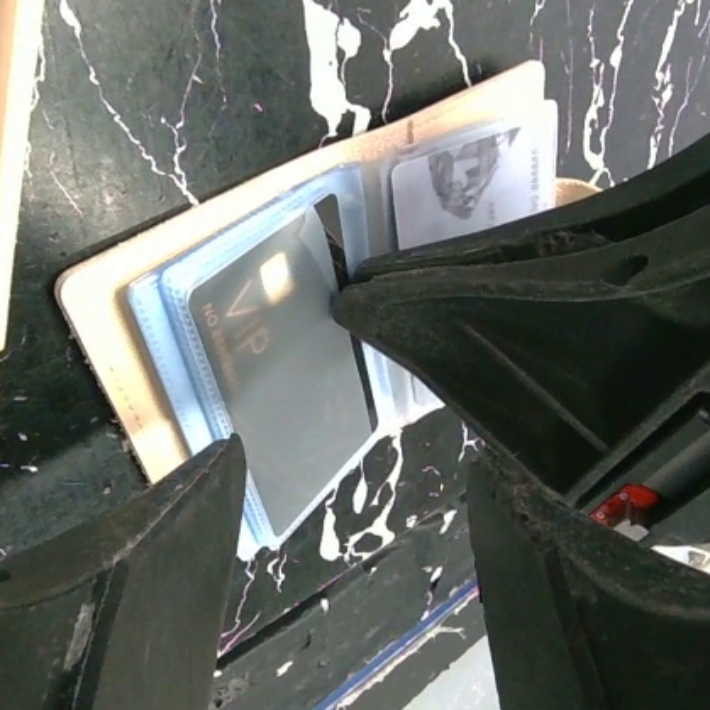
For the dark VIP card at <288, 366> to get to the pale VIP card at <471, 185>, it must be dragged across the image to the right.
The answer for where the pale VIP card at <471, 185> is vertically in the image relative to the dark VIP card at <288, 366> is up.
